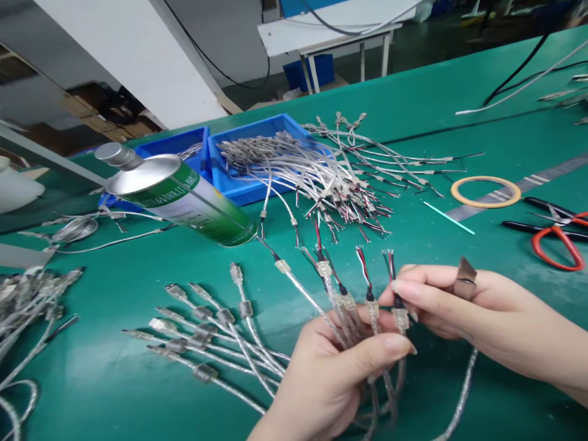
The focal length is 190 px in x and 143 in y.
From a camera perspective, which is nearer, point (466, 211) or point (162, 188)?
point (162, 188)

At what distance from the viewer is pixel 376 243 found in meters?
0.28

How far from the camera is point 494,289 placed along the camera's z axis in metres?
0.10

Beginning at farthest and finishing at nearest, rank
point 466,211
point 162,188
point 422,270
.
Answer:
point 466,211
point 162,188
point 422,270

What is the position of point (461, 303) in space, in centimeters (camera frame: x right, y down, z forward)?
(9.9, 6.5, 10.2)

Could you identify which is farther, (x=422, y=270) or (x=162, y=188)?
(x=162, y=188)

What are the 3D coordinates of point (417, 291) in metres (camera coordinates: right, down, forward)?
(0.082, 0.062, 0.117)

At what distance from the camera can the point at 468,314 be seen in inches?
3.85

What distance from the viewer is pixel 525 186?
27.6cm

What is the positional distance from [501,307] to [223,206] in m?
0.31

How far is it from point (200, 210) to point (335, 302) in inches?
8.45

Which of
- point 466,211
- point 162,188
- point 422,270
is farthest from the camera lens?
point 466,211

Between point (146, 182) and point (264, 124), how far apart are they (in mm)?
498

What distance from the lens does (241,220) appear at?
1.090 ft

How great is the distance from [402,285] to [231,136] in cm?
66.6

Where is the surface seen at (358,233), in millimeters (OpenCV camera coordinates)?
(104, 28, 300)

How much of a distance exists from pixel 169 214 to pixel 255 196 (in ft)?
0.59

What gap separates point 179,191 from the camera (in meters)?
0.23

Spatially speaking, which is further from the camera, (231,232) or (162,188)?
(231,232)

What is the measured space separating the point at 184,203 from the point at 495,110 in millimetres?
749

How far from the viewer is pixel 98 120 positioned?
2.26 m

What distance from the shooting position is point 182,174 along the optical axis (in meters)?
0.23

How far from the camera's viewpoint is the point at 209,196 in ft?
0.87
